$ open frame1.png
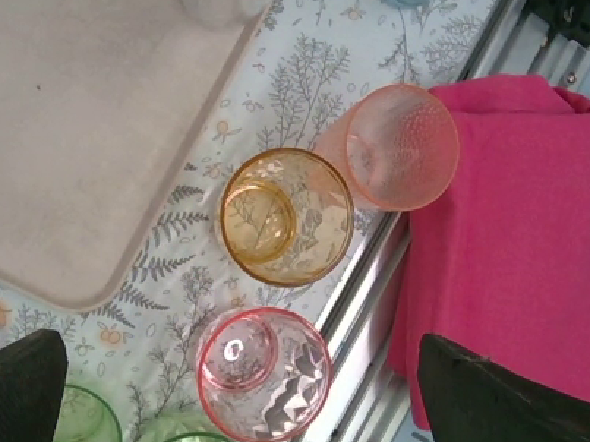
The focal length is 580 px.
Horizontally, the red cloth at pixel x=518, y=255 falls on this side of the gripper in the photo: right
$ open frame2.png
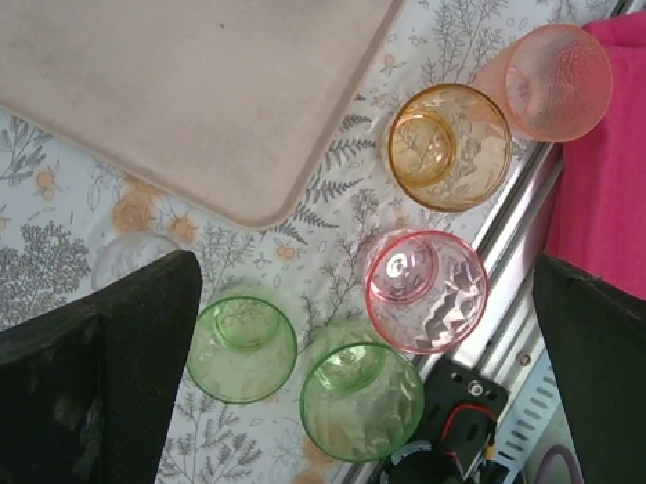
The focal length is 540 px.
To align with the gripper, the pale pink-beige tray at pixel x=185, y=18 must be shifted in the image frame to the right.
